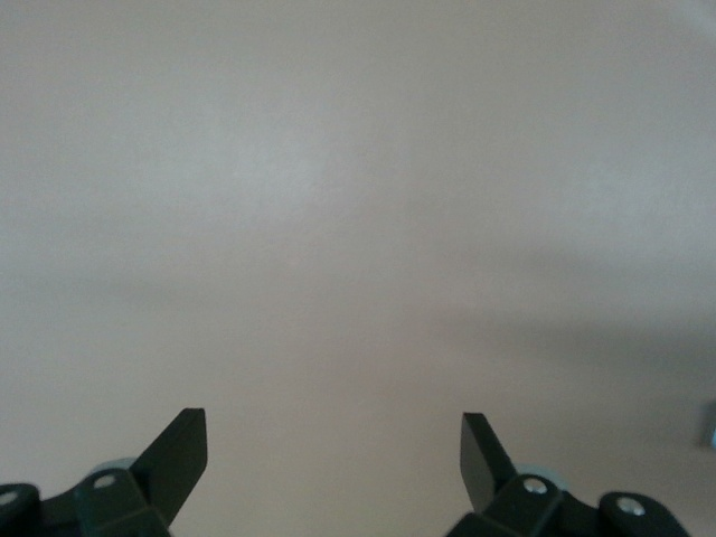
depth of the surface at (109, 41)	0.56 m
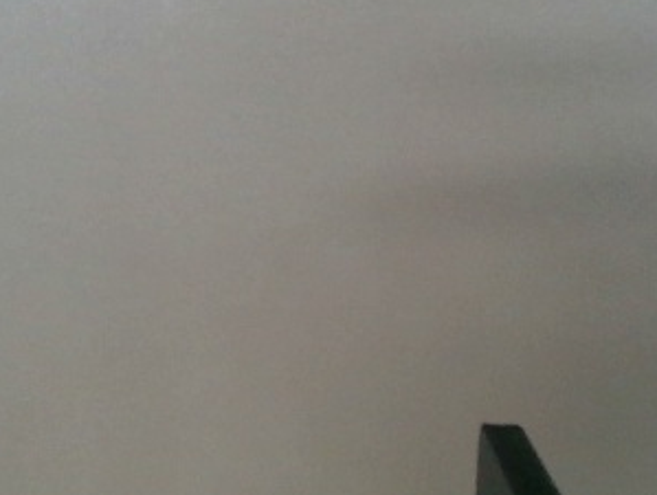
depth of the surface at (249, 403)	0.67 m
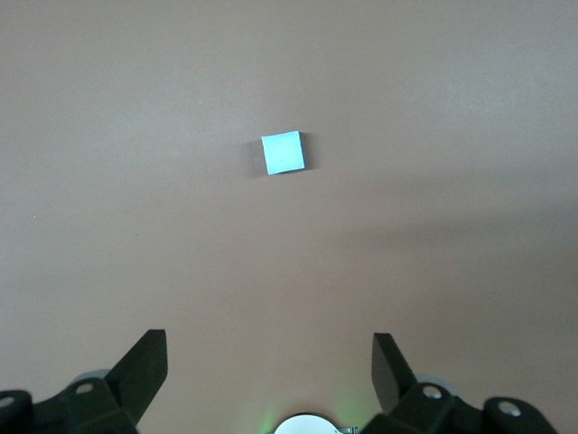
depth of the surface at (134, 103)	0.60 m
